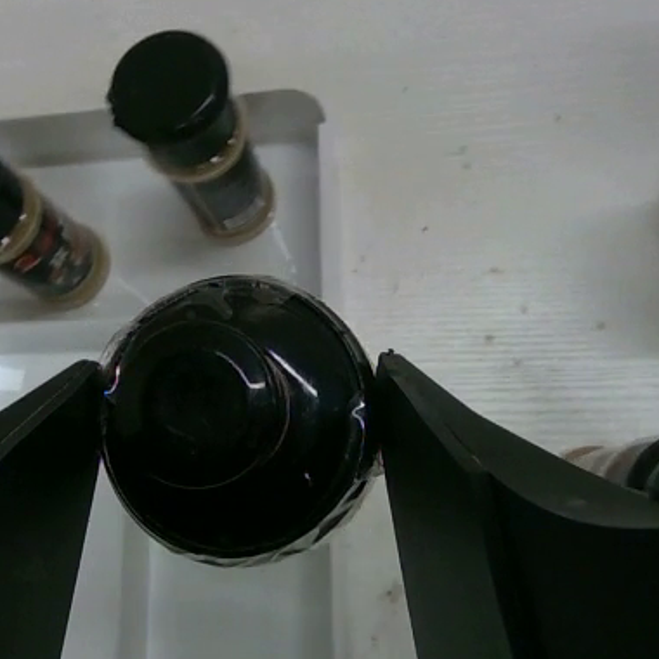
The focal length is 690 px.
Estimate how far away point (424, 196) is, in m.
0.308
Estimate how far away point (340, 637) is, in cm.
25.6
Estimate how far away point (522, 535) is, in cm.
6.6
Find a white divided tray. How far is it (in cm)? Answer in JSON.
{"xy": [304, 160], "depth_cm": 31.8}
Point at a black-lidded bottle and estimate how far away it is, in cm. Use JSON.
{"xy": [236, 420], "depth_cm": 12.0}
